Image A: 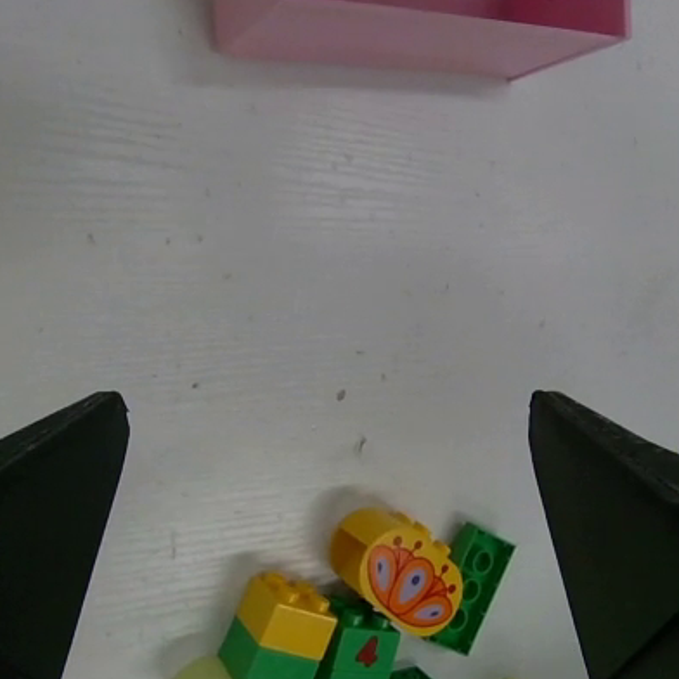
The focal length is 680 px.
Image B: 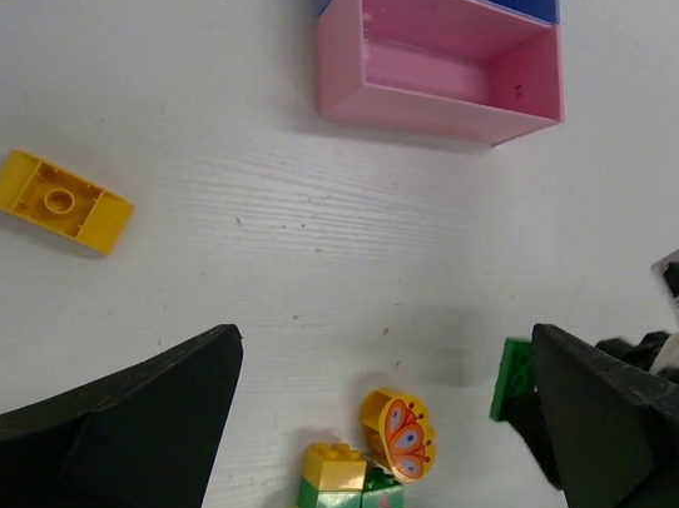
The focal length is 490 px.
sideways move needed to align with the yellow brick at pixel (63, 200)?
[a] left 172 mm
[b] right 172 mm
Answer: a
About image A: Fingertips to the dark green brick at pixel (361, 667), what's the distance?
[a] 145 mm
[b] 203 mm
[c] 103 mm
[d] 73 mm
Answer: b
